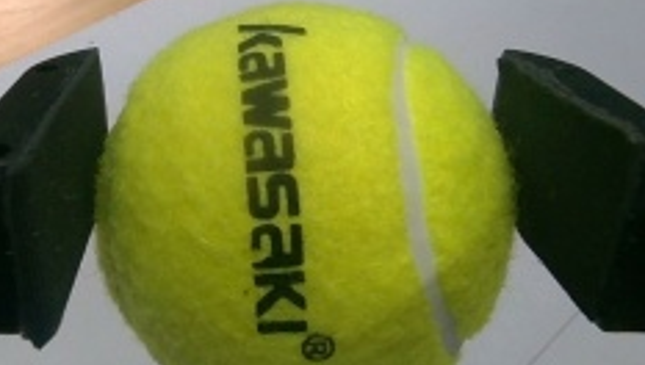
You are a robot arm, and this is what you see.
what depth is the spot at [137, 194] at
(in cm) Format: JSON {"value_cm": 7.0}
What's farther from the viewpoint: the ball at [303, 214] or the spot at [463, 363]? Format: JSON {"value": "spot at [463, 363]"}
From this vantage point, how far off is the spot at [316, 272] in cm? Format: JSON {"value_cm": 6.5}
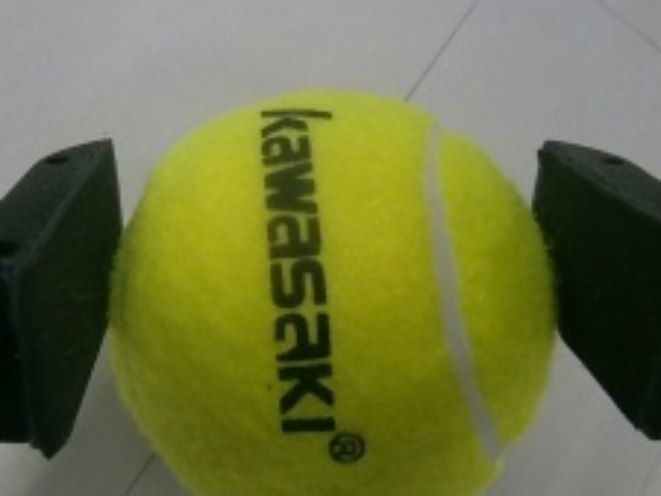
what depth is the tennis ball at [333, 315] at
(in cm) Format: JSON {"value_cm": 6.3}
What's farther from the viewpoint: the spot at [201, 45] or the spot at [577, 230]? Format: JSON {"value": "spot at [201, 45]"}
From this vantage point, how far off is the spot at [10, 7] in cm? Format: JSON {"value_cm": 12.8}
